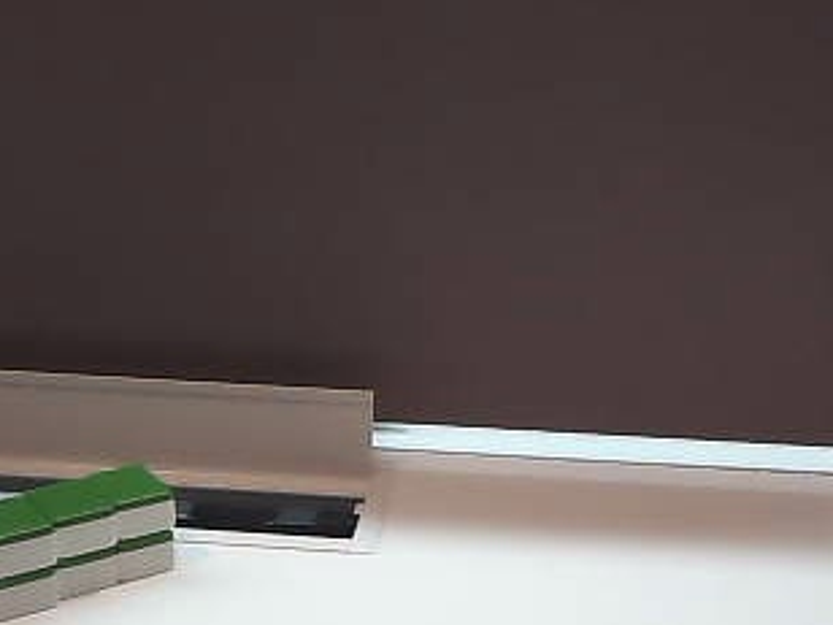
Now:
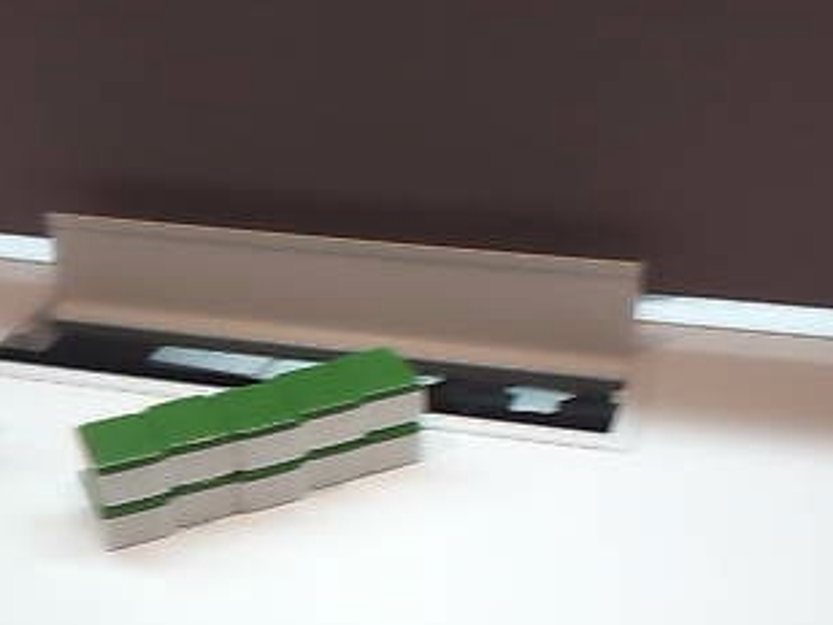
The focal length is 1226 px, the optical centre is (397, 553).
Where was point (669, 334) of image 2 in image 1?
[406, 457]
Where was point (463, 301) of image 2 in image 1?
[210, 430]
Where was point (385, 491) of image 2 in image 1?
[138, 598]
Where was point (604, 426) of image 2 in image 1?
[347, 533]
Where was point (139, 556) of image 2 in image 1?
out of view
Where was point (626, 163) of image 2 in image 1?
[351, 304]
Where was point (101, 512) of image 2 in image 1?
out of view
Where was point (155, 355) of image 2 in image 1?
out of view
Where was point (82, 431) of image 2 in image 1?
out of view
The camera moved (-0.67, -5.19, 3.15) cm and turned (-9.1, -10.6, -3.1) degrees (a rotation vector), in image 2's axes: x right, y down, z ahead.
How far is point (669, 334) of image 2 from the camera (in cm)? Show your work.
Match in image 1: (406, 457)
Lens distortion: small
Corrected for the turn = (406, 457) rotated by (9.1, 10.6, 3.1) degrees = (650, 260)
Disparity in y = 260 - 334 = -74 px
Pixels from centre = 260 - 553 = -293 px
Depth = (focal length · move down - pixels from centre · move ahead) / disparity = (1226 · (-5.19) - (-293) · 3.15) / (-74) = (-6362.94 - (-922.95)) / (-74) = -5439.99 / (-74) = 73.5 cm
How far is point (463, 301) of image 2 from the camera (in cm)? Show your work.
Match in image 1: (210, 430)
Lens distortion: small
Corrected for the turn = (210, 430) rotated by (9.1, 10.6, 3.1) degrees = (449, 226)
Disparity in y = 226 - 301 = -75 px
Pixels from centre = 226 - 553 = -327 px
Depth = (focal length · move down - pixels from centre · move ahead) / disparity = (1226 · (-5.19) - (-327) · 3.15) / (-75) = (-6362.94 - (-1030.05)) / (-75) = -5332.89 / (-75) = 71.1 cm
